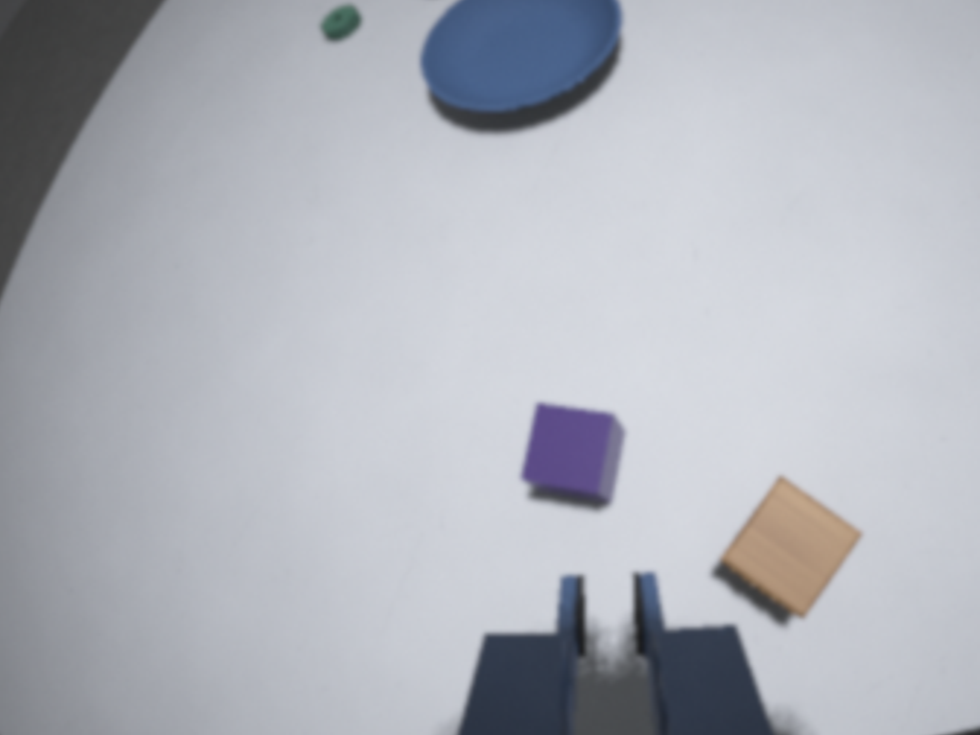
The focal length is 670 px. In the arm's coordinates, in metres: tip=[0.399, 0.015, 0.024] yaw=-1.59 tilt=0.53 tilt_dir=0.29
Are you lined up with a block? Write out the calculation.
Block: pixel (791, 546)
Spot straight below the gripper: (658, 588)
Offset right in the image ≈ 0.043 m
Offset up in the image ≈ 0.010 m
Image right, in the arm's axes = (cos(yaw), sin(yaw)) = (cos(-1.59), sin(-1.59)) = (-0.019, -1.000)
Image up, in the arm's axes = (-sin(yaw), cos(yaw)) = (1.000, -0.019)
Move = offset right × image right + offset up × image up = 0.043 × (-0.019, -1.000) + 0.010 × (1.000, -0.019) = (0.009, -0.043) m
Target = tip + move = (0.399, 0.015) + (0.009, -0.043) = (0.408, -0.028) m
Length of the move = √(0.009² + (-0.043)²) = 0.044 m
Lined up (within 0.02 m)? 0.044 ≥ 0.02, so no
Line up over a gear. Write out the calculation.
Gear: pixel (342, 21)
Spot straight below the gripper: (658, 588)
Offset right in the image ≈ -0.161 m
Offset up in the image ≈ 0.309 m
Image right, in the arm's axes = (cos(yaw), sin(yaw)) = (cos(-1.59), sin(-1.59)) = (-0.019, -1.000)
Image up, in the arm's axes = (-sin(yaw), cos(yaw)) = (1.000, -0.019)
Move = offset right × image right + offset up × image up = -0.161 × (-0.019, -1.000) + 0.309 × (1.000, -0.019) = (0.312, 0.155) m
Target = tip + move = (0.399, 0.015) + (0.312, 0.155) = (0.711, 0.170) m
Length of the move = √(0.312² + 0.155²) = 0.348 m
Already lined up (within 0.02 m)? 0.348 ≥ 0.02, so no
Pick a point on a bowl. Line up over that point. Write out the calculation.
Bowl: pixel (520, 39)
Spot straight below the gripper: (658, 588)
Offset right in the image ≈ -0.052 m
Offset up in the image ≈ 0.259 m
Image right, in the arm's axes = (cos(yaw), sin(yaw)) = (cos(-1.59), sin(-1.59)) = (-0.019, -1.000)
Image up, in the arm's axes = (-sin(yaw), cos(yaw)) = (1.000, -0.019)
Move = offset right × image right + offset up × image up = -0.052 × (-0.019, -1.000) + 0.259 × (1.000, -0.019) = (0.260, 0.047) m
Target = tip + move = (0.399, 0.015) + (0.260, 0.047) = (0.659, 0.062) m
Length of the move = √(0.260² + 0.047²) = 0.264 m
Already lined up (within 0.02 m)? 0.264 ≥ 0.02, so no
